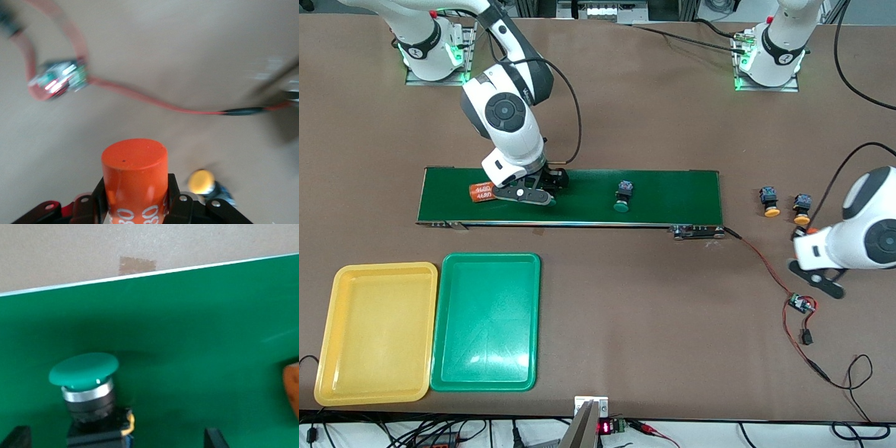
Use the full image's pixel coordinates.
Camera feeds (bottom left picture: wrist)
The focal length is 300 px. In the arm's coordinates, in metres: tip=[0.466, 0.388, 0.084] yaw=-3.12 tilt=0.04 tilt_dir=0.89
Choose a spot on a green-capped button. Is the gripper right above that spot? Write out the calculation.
Green-capped button: at (93, 430)
Where the gripper would land: (120, 435)
Error right in the picture ≈ -0.014 m
Error up in the picture ≈ 0.005 m
Picture right, in the arm's axes = (cos(yaw), sin(yaw)) = (cos(-3.12), sin(-3.12)) = (-1.000, -0.022)
Picture up, in the arm's axes = (-sin(yaw), cos(yaw)) = (0.022, -1.000)
Move = error right * picture right + error up * picture up = -0.014 * (-1.000, -0.022) + 0.005 * (0.022, -1.000) = (0.014, -0.005) m
New position = tip + move = (0.466, 0.388) + (0.014, -0.005) = (0.480, 0.383) m
Distance to move = sqrt(0.014^2 + (-0.005)^2) = 0.015 m
Lined up (within 0.02 m)? 0.015 < 0.02, so yes
